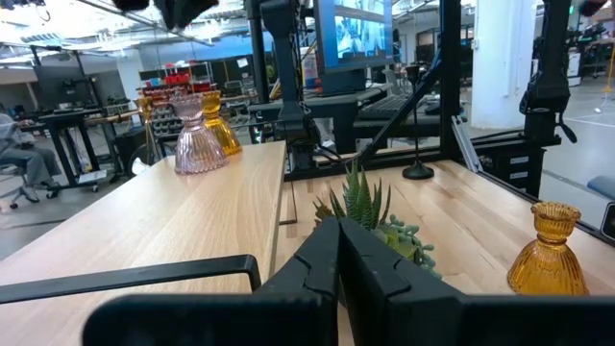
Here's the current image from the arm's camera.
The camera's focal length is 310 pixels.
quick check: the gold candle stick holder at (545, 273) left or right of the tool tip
The lateral correction needed for the gold candle stick holder at (545, 273) is to the right.
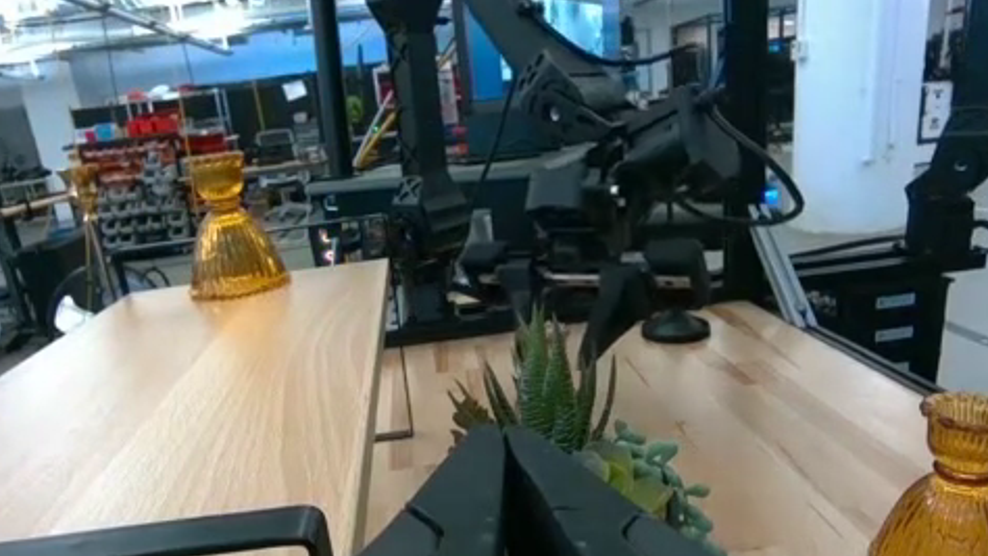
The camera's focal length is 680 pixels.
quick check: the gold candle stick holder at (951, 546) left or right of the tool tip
The lateral correction needed for the gold candle stick holder at (951, 546) is to the right.
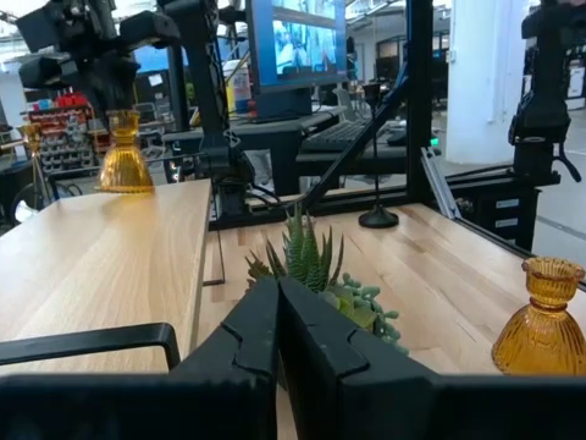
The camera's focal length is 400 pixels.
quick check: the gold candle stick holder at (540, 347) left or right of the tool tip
The lateral correction needed for the gold candle stick holder at (540, 347) is to the right.
